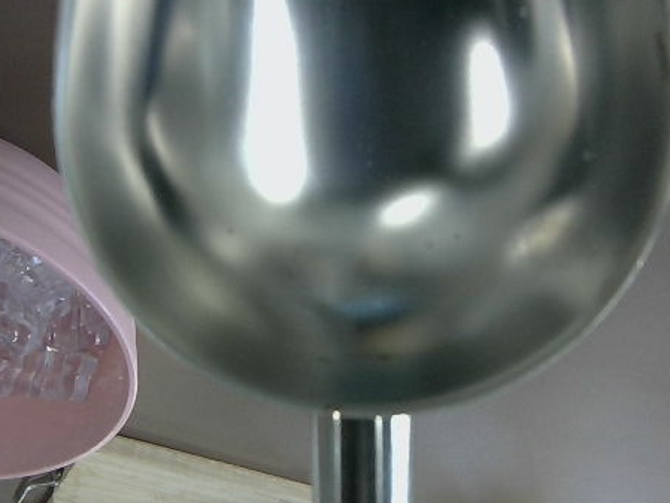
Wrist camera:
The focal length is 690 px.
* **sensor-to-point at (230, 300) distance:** 11.1 cm
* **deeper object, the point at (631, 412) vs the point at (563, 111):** the point at (631, 412)
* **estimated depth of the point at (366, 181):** 11.7 cm
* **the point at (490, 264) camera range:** 11.0 cm
